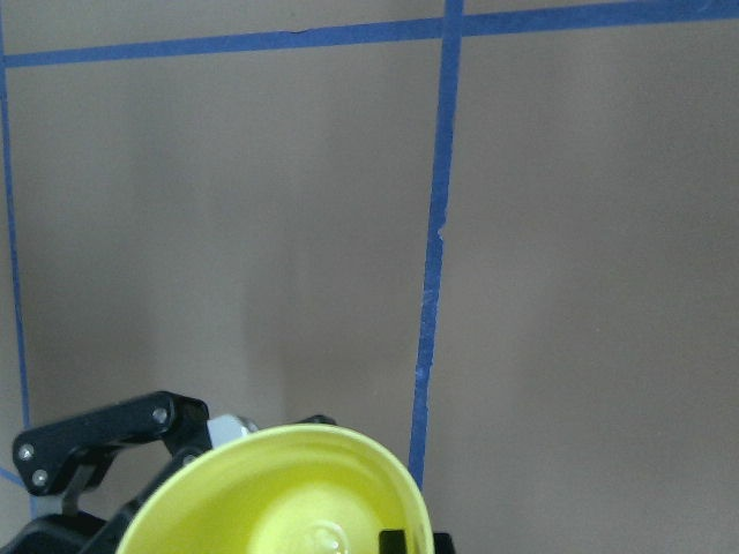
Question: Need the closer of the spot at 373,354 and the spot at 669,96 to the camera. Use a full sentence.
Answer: Looking at the spot at 373,354 and the spot at 669,96, what sits nearer the lens is the spot at 669,96.

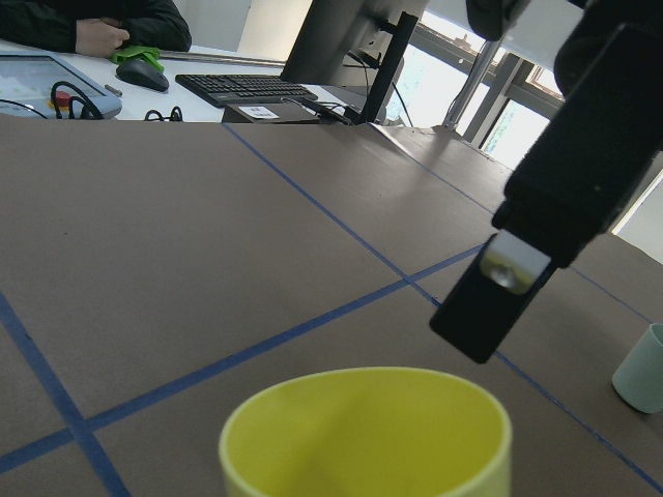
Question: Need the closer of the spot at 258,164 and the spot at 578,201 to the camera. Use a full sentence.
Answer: Looking at the spot at 258,164 and the spot at 578,201, what sits nearer the lens is the spot at 578,201.

